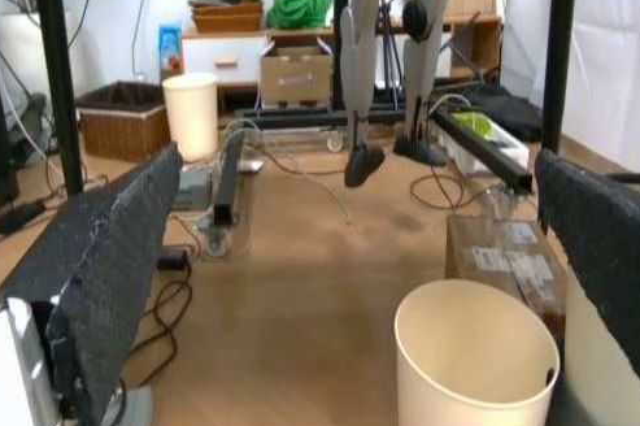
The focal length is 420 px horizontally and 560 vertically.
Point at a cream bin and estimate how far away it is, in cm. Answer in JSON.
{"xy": [473, 361], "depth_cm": 73.2}
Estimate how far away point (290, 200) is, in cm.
162.2
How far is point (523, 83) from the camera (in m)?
2.273
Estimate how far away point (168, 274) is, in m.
1.244
